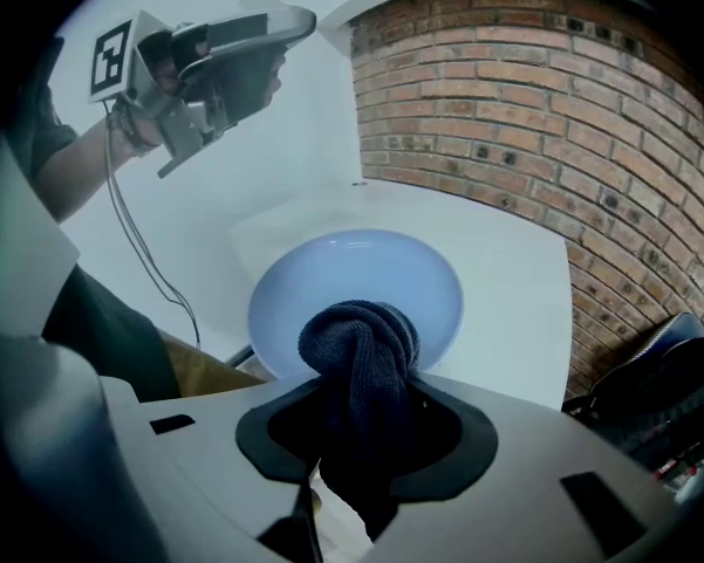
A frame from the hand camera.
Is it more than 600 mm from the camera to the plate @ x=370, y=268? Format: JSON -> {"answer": false}
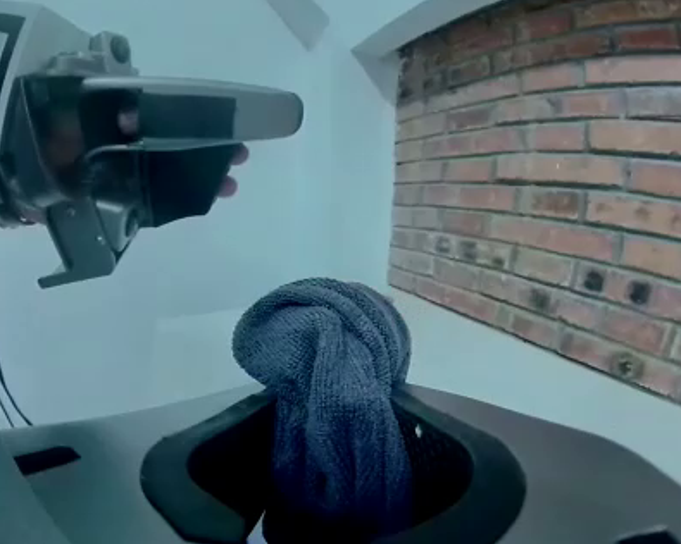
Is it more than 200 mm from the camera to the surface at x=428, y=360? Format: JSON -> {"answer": true}
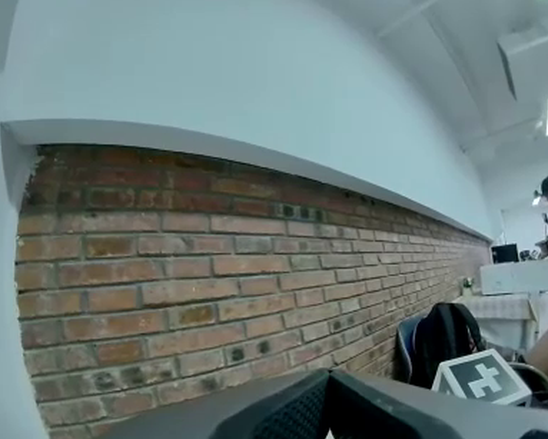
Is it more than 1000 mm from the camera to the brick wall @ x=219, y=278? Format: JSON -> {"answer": false}
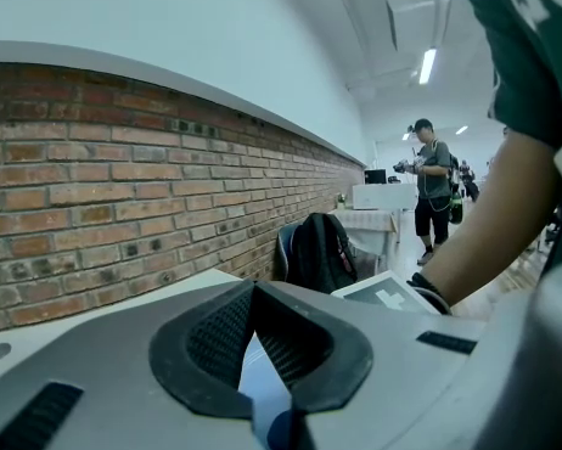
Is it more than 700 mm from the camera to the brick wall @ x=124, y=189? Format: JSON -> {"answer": false}
